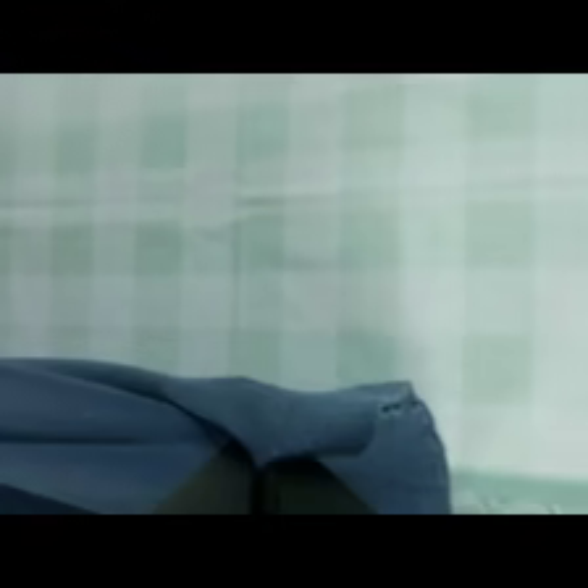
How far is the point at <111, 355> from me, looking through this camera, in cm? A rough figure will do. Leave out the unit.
46

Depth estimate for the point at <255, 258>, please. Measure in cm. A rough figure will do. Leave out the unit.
43

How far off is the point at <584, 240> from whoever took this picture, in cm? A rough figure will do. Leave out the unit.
36

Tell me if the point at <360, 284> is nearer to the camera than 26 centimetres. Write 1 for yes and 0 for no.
0

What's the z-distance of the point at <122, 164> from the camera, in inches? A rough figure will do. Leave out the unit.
18

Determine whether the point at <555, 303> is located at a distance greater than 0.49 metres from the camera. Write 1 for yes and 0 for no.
0

